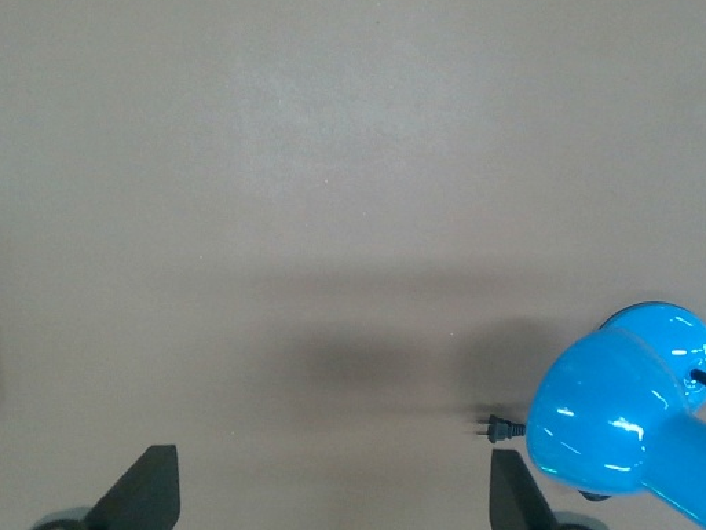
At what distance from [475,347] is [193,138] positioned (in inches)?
14.01

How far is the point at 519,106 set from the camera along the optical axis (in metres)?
0.516

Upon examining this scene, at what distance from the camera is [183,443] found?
579 millimetres

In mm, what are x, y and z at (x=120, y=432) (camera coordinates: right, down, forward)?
(-249, 181, 579)

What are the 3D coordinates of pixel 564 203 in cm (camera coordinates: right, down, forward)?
(21.5, -6.3, 53.0)

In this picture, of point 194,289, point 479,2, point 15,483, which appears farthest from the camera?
point 15,483

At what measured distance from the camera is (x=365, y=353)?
1.835 ft

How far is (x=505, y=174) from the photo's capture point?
52.7cm

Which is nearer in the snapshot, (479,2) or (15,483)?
(479,2)

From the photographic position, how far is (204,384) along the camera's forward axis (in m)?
0.568

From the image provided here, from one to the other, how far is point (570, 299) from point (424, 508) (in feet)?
0.921

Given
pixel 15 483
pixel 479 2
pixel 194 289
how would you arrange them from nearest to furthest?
pixel 479 2
pixel 194 289
pixel 15 483

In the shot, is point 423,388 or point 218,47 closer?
point 218,47

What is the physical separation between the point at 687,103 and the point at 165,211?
530 mm

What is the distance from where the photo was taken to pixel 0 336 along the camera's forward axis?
0.564 meters

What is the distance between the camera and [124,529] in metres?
0.119

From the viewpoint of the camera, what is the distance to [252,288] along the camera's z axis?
21.68 inches

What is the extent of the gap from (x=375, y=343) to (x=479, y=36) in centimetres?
32.2

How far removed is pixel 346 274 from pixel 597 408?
0.929 ft

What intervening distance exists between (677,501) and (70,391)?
55.9cm

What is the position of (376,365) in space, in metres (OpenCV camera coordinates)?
(0.025, 0.106, 0.561)

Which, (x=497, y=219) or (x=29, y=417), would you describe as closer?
(x=497, y=219)

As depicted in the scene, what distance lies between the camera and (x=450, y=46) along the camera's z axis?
0.509 m
